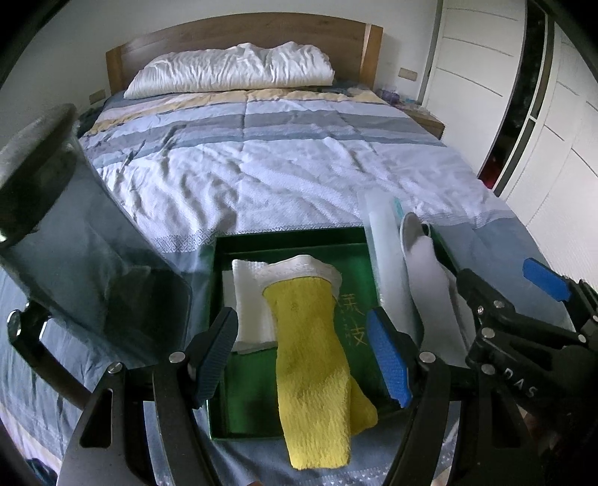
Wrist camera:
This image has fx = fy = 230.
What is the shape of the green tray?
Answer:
Rectangular
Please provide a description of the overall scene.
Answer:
The photo shows a bedroom with a made bed, a white pillow at its head, and white wardrobe doors to the right. A green tray holding yellow, white and greyish fabric items rests on the bed. Black robotic gripper parts with blue pads extend into the foreground.
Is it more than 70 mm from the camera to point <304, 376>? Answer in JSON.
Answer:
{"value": true}
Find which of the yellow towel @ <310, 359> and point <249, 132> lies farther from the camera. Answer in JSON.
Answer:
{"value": "point <249, 132>"}
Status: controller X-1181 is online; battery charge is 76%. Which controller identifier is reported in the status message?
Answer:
X-1181
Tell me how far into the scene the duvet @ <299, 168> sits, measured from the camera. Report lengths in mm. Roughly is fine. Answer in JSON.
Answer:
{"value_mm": 413}
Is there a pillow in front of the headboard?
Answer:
Yes, there is.
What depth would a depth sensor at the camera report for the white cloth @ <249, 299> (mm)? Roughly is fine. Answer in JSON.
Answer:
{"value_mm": 223}
